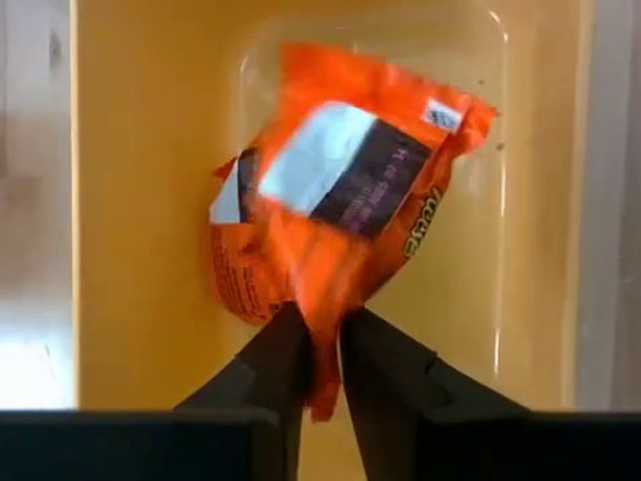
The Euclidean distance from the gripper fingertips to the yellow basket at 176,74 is 112 mm.
